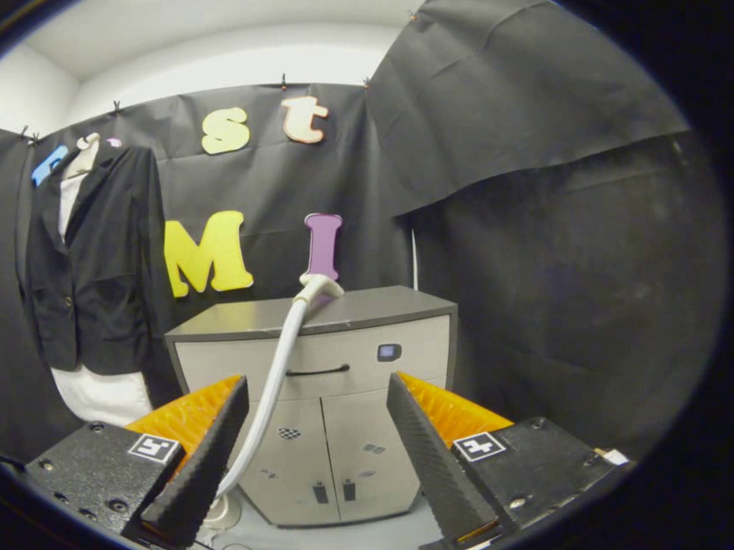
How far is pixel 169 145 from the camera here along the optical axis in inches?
30.72

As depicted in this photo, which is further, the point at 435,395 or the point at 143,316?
the point at 143,316

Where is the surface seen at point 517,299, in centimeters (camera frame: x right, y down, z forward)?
(35.3, 6.4, 57.4)

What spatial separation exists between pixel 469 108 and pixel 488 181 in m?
0.215

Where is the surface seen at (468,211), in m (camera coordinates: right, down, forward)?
(0.279, -0.192, 0.698)

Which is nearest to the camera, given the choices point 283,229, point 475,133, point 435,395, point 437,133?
point 435,395

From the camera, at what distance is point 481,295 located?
0.696 m

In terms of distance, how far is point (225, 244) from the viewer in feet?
2.883

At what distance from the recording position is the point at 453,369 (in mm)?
490

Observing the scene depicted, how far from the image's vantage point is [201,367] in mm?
394

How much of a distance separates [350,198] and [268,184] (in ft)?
1.025

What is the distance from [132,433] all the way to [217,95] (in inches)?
53.27

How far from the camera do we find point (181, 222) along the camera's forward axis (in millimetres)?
820

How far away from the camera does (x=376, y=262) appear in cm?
102.2

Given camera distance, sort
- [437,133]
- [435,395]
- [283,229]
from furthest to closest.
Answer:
[283,229] > [437,133] > [435,395]

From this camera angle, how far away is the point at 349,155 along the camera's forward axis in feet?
3.258

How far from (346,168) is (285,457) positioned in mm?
1070

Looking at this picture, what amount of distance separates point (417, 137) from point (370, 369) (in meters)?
0.754

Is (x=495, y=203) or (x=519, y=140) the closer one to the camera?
(x=519, y=140)

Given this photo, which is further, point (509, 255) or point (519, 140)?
point (509, 255)

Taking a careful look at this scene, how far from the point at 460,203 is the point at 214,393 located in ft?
2.489

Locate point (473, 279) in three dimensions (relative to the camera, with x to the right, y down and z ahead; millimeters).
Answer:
(293, 14, 722)

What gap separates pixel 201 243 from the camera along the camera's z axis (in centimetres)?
84.6
